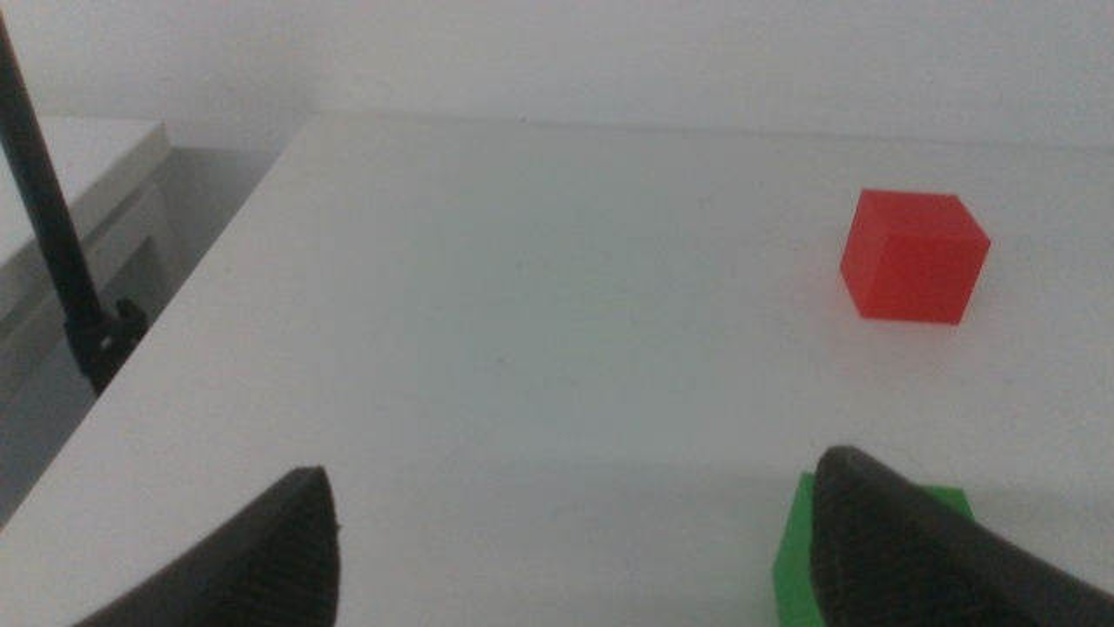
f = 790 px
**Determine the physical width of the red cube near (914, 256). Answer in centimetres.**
7.5 centimetres

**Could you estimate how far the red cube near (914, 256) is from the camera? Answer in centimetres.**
39.8 centimetres

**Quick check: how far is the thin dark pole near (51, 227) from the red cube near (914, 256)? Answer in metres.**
0.454 metres

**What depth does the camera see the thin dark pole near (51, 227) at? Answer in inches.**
16.8 inches

